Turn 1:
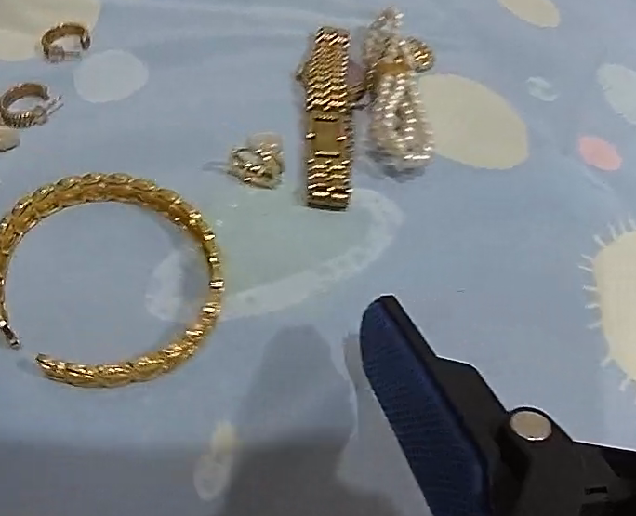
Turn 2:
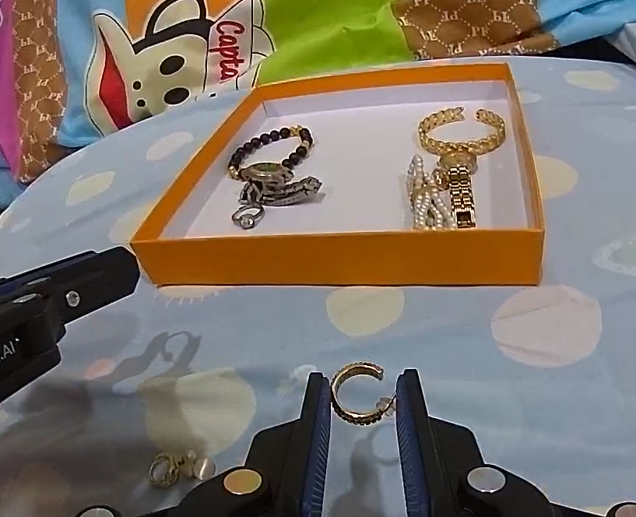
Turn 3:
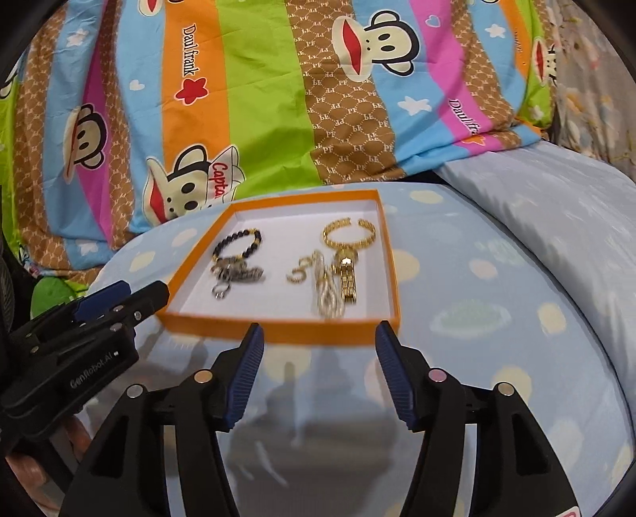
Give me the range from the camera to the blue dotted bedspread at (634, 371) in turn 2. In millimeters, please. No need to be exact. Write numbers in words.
One hundred fifty-one millimetres
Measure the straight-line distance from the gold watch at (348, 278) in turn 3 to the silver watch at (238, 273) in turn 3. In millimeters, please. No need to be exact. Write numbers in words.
One hundred nine millimetres
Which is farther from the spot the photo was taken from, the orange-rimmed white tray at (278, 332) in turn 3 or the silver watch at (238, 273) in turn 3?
The silver watch
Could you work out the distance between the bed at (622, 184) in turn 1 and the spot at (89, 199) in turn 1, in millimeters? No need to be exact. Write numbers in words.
One hundred eighty-three millimetres
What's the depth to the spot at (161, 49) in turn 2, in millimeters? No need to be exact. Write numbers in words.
Four hundred forty-seven millimetres
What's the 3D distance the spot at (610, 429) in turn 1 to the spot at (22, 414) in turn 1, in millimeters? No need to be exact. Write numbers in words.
One hundred fifty-one millimetres
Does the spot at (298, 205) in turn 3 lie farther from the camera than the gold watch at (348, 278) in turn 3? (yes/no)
Yes
